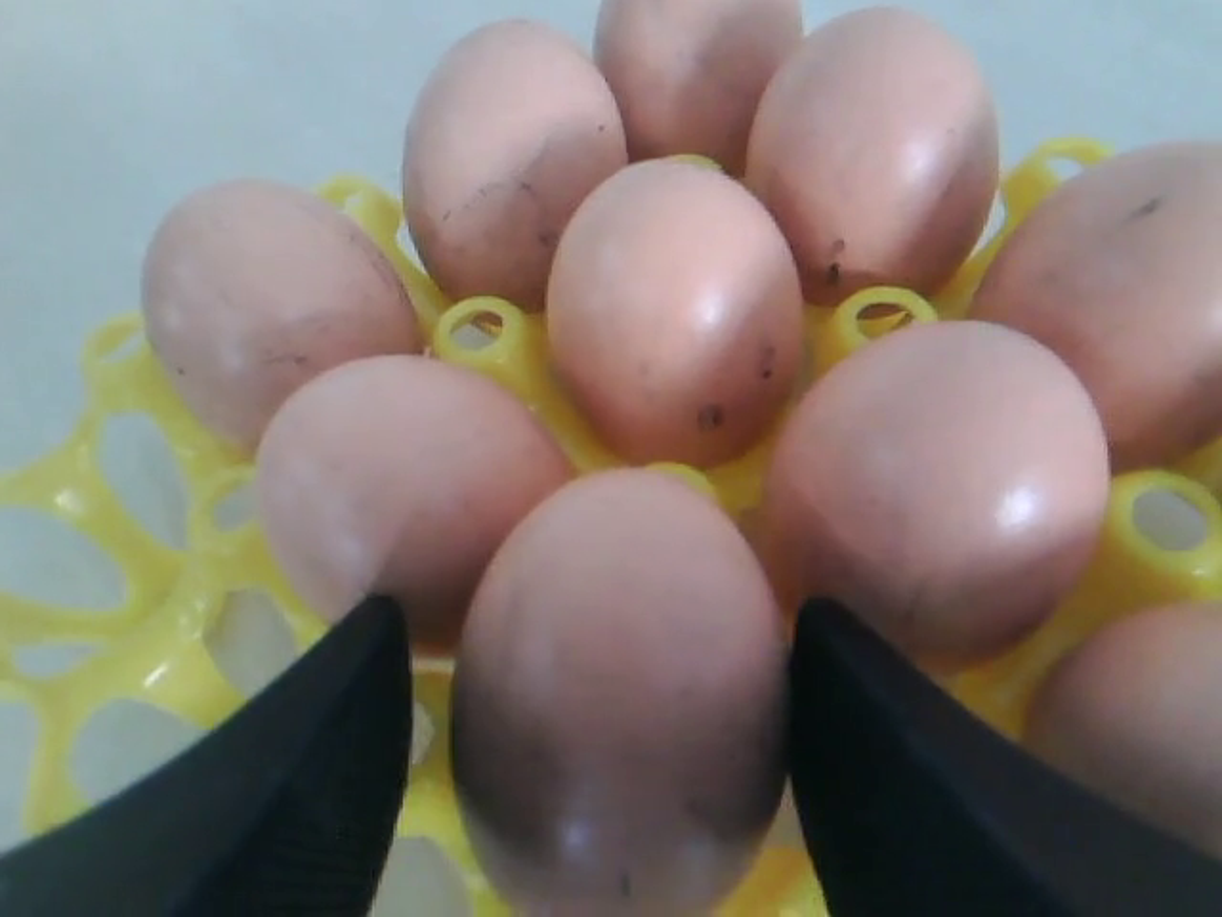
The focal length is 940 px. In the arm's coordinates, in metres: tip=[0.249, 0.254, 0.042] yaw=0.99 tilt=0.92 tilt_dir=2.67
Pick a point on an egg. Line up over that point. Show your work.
Egg: pixel (623, 736)
Where the gripper would land: (603, 667)
Offset right in the picture ≈ 0.005 m
Offset up in the picture ≈ -0.013 m
Picture right, in the arm's axes = (cos(yaw), sin(yaw)) = (cos(0.99), sin(0.99)) = (0.549, 0.836)
Picture up, in the arm's axes = (-sin(yaw), cos(yaw)) = (-0.836, 0.549)
Move = offset right · picture right + offset up · picture up = 0.005 · (0.549, 0.836) + (-0.013) · (-0.836, 0.549) = (0.014, -0.003) m
New position = tip + move = (0.249, 0.254) + (0.014, -0.003) = (0.263, 0.251) m
Distance to move = √(0.014² + (-0.003)²) = 0.014 m
Lined up to begin with (within 0.02 m)? 0.014 < 0.02, so yes
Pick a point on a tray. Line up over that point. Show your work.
Tray: pixel (115, 478)
Where the gripper would land: (603, 667)
Offset right in the picture ≈ -0.112 m
Offset up in the picture ≈ 0.060 m
Picture right, in the arm's axes = (cos(yaw), sin(yaw)) = (cos(0.99), sin(0.99)) = (0.549, 0.836)
Picture up, in the arm's axes = (-sin(yaw), cos(yaw)) = (-0.836, 0.549)
Move = offset right · picture right + offset up · picture up = -0.112 · (0.549, 0.836) + 0.060 · (-0.836, 0.549) = (-0.112, -0.061) m
New position = tip + move = (0.249, 0.254) + (-0.112, -0.061) = (0.137, 0.193) m
Distance to move = √((-0.112)² + (-0.061)²) = 0.128 m
Lined up to begin with (within 0.02 m)? 0.128 ≥ 0.02, so no
